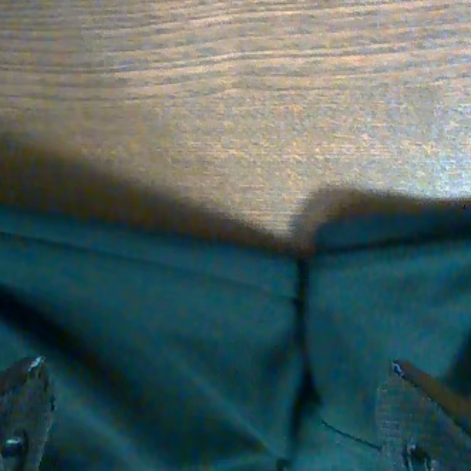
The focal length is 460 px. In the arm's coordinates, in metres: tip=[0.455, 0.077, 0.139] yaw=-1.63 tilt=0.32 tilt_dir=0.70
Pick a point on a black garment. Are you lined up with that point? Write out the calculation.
Black garment: pixel (219, 347)
Where the gripper would land: (279, 227)
Offset right in the picture ≈ -0.029 m
Offset up in the picture ≈ -0.067 m
Picture right, in the arm's axes = (cos(yaw), sin(yaw)) = (cos(-1.63), sin(-1.63)) = (-0.059, -0.998)
Picture up, in the arm's axes = (-sin(yaw), cos(yaw)) = (0.998, -0.059)
Move = offset right · picture right + offset up · picture up = -0.029 · (-0.059, -0.998) + (-0.067) · (0.998, -0.059) = (-0.065, 0.033) m
Goal = tip + move = (0.455, 0.077) + (-0.065, 0.033) = (0.390, 0.110) m
Distance to move = √((-0.065)² + 0.033²) = 0.073 m
Lined up (within 0.02 m)? 0.073 ≥ 0.02, so no
